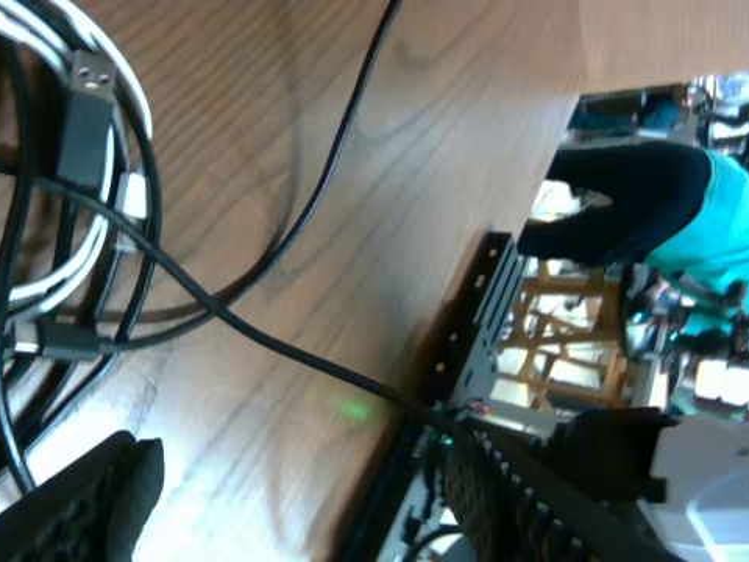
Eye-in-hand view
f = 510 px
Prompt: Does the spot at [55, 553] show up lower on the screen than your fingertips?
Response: yes

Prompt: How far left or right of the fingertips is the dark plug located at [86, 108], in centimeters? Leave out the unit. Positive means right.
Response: -6.8

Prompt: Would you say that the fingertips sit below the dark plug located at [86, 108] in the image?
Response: yes

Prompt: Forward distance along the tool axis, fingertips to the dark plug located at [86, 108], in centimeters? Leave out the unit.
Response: 9.3

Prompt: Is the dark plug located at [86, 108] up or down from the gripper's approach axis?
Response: up

